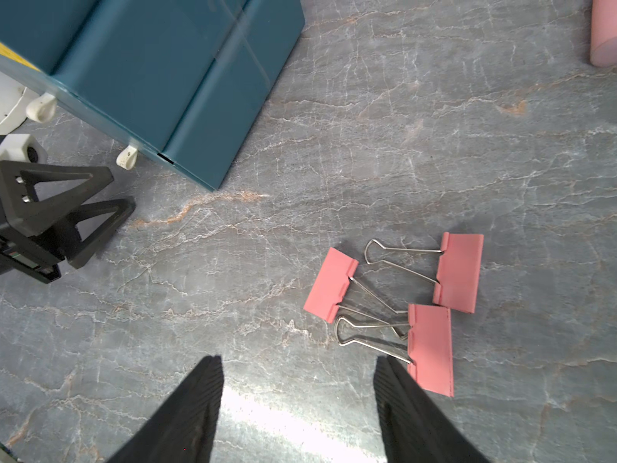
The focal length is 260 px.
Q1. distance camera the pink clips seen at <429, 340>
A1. 181 millimeters

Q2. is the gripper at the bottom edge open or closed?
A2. Open

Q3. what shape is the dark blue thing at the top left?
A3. It's boxy, with straight edges and flat sides.

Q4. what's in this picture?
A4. Three pink binder clips lie on a gray marbled surface in front of a gripper's black fingers, with a dark blue metal box and another black gripper at the upper left and part of a pink object at the upper right.

